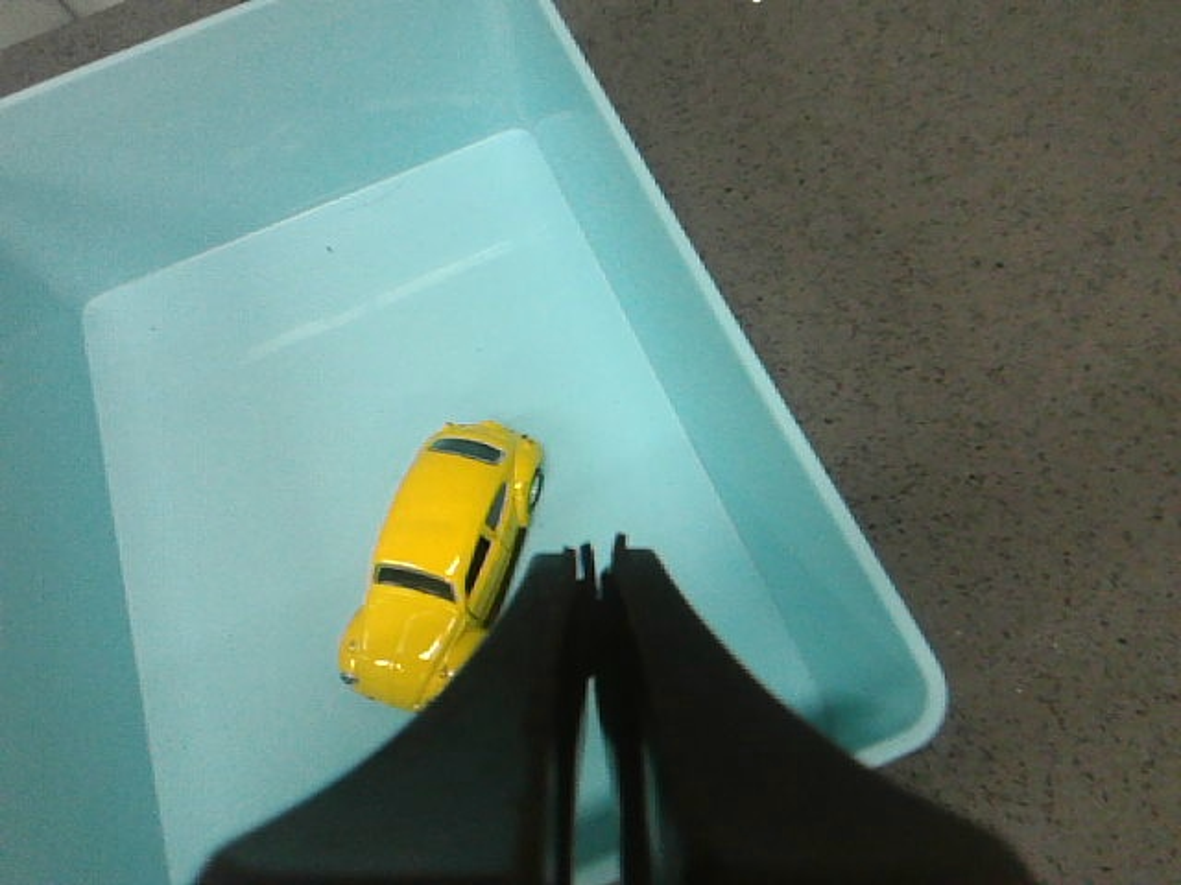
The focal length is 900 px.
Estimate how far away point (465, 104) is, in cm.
40.2
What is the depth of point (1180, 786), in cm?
27.8
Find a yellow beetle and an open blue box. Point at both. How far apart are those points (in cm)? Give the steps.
Yellow beetle: pixel (445, 563), depth ≈ 29.5 cm
Open blue box: pixel (298, 222), depth ≈ 41.6 cm
Gap in the image plane ≈ 16.1 cm
Depth gap = 41.6 − 29.5 = 12.1 cm
Straight-line distance = √(gap in the image plane² + depth gap²) = √(16.1² + 12.1²) = 20.1 cm
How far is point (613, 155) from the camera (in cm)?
29.7
